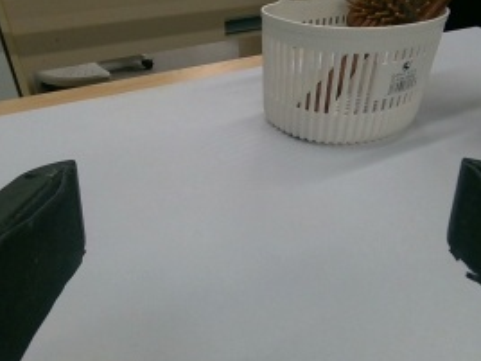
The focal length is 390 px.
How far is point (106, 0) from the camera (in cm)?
133.4
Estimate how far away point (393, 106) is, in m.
0.314
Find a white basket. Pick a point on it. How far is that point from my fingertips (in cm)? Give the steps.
Where the fingertips would meet: pixel (258, 173), depth ≈ 11.2 cm
White basket: pixel (354, 70), depth ≈ 28.8 cm
Forward = object depth - fingertip depth = 28.8 - 11.2 = 17.6 cm
Right of the fingertips ≈ 8.8 cm
Down from the fingertips ≈ -6.5 cm
Total distance = √(forward² + right² + down²) = √(17.6² + 8.8² + (-6.5)²) = 20.7 cm
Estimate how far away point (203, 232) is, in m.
0.244
